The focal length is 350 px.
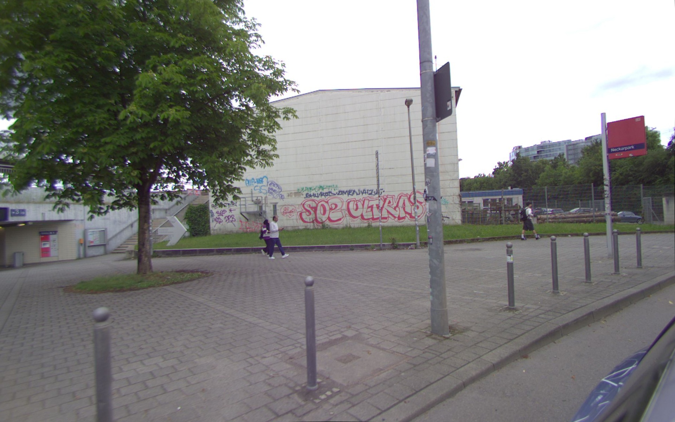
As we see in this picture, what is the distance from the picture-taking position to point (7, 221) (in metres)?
19.3

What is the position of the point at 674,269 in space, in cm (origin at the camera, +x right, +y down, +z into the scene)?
(737, 130, 753)

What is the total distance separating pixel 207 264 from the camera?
528 inches

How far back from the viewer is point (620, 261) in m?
8.97

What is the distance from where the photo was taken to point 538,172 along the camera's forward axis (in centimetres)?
7076

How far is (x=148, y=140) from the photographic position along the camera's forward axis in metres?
9.27

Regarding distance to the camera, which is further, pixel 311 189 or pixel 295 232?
pixel 311 189

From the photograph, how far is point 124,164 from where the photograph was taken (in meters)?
10.2

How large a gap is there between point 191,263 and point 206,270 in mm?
2791

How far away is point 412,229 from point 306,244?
6.37m

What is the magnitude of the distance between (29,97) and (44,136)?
35.4 inches

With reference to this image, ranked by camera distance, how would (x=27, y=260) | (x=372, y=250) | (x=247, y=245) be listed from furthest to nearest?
(x=27, y=260), (x=247, y=245), (x=372, y=250)

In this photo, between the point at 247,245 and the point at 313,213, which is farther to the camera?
the point at 313,213

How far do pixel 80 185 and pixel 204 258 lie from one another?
20.2ft

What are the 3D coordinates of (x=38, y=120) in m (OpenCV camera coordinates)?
(-6.88, -1.94, 8.15)

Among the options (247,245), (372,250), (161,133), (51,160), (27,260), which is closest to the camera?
(161,133)

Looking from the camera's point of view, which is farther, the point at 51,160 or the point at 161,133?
the point at 51,160

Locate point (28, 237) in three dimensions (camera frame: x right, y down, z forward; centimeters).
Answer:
(-1902, 185, 2178)

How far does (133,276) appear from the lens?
9.99 meters

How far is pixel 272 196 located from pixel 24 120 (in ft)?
57.9

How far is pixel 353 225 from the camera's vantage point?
2410cm

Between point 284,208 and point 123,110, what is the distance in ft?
59.4

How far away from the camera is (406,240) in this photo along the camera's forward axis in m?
15.8
